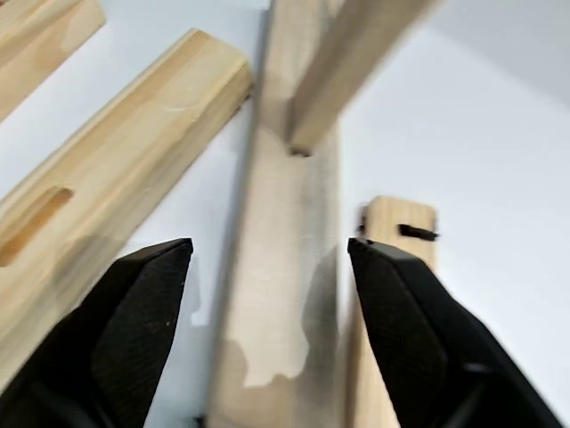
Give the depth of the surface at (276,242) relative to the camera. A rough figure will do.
Approximately 10 cm.

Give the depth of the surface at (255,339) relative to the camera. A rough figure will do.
Approximately 9 cm.

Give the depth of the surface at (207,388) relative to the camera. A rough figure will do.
Approximately 9 cm.

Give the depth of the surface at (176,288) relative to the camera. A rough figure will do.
Approximately 9 cm.

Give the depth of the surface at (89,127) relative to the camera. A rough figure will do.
Approximately 11 cm.

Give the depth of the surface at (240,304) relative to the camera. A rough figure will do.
Approximately 9 cm.

